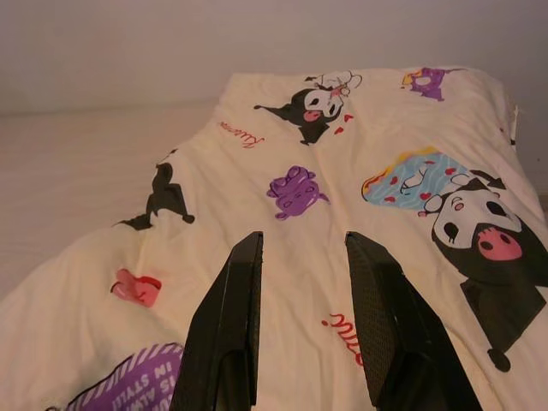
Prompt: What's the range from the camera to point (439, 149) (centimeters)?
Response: approximately 51.1 cm

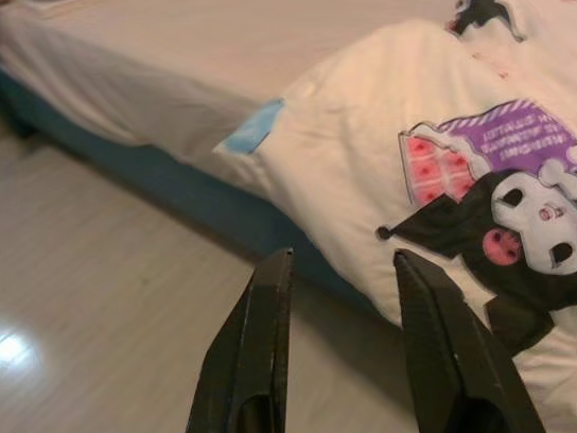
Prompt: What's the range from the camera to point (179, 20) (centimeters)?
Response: approximately 87.8 cm

